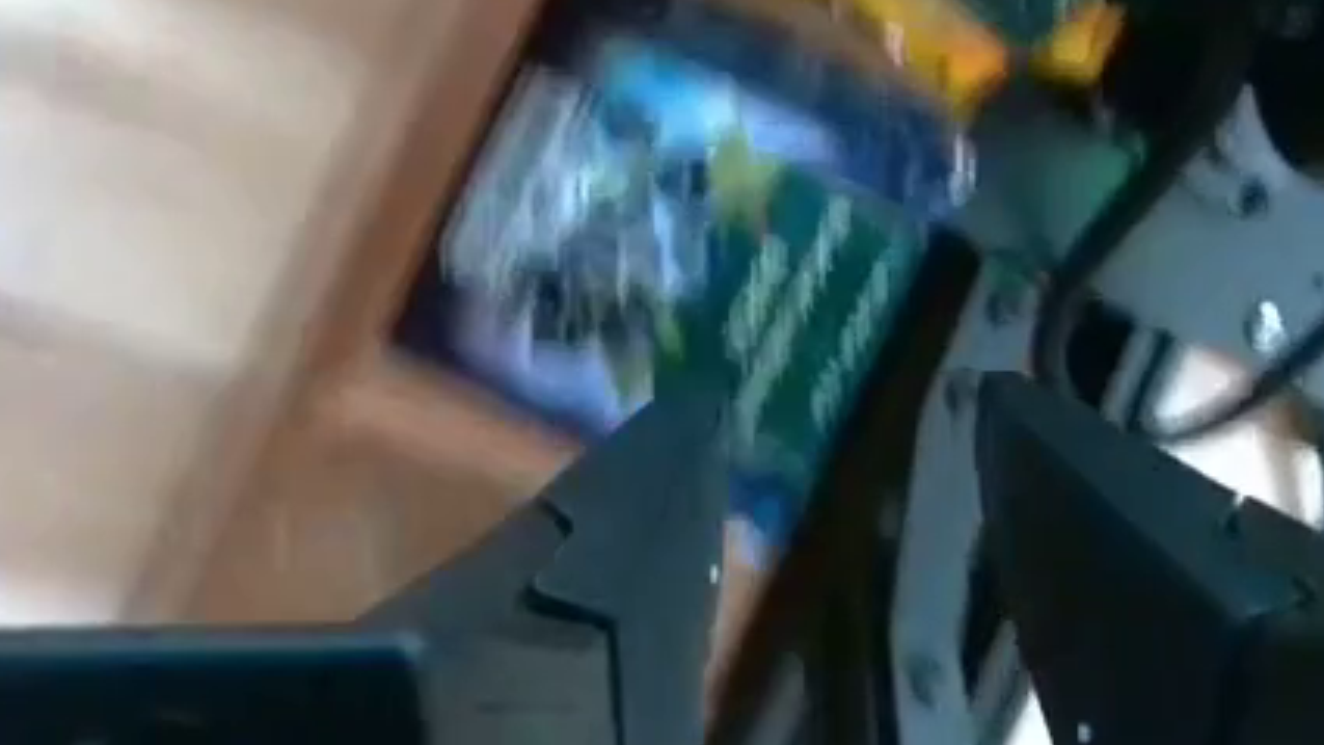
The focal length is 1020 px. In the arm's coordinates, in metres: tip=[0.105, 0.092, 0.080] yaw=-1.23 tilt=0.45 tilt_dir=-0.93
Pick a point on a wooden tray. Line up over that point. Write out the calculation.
Wooden tray: at (397, 422)
Spot straight below the gripper: (705, 292)
Error right in the picture ≈ -0.045 m
Error up in the picture ≈ -0.017 m
Picture right, in the arm's axes = (cos(yaw), sin(yaw)) = (cos(-1.23), sin(-1.23)) = (0.334, -0.942)
Picture up, in the arm's axes = (-sin(yaw), cos(yaw)) = (0.942, 0.334)
Move = error right * picture right + error up * picture up = -0.045 * (0.334, -0.942) + (-0.017) * (0.942, 0.334) = (-0.031, 0.037) m
New position = tip + move = (0.105, 0.092) + (-0.031, 0.037) = (0.074, 0.129) m
Distance to move = sqrt((-0.031)^2 + 0.037^2) = 0.048 m
Lined up to begin with (within 0.02 m)? 0.048 >= 0.02, so no
